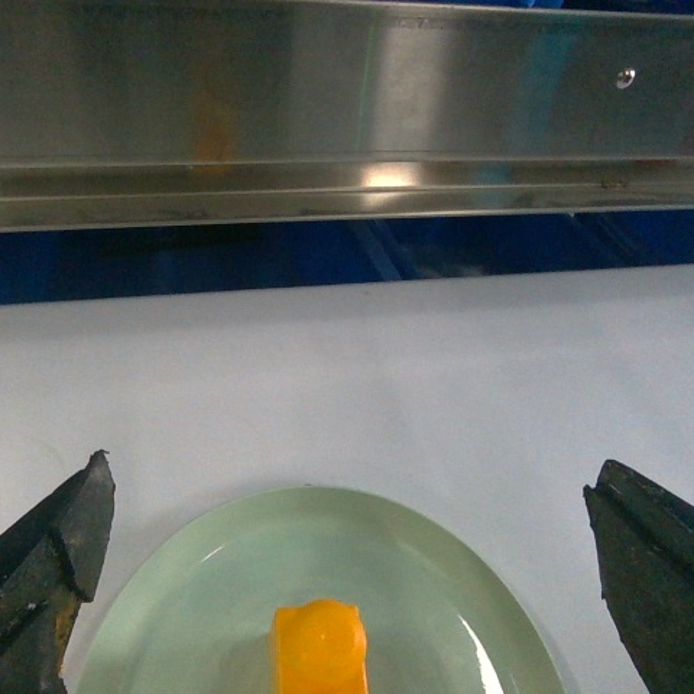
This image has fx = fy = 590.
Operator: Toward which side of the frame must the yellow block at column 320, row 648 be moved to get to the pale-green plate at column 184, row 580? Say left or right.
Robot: left
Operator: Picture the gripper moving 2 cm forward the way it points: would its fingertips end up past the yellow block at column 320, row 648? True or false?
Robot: false
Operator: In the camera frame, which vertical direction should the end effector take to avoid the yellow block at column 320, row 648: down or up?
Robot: up
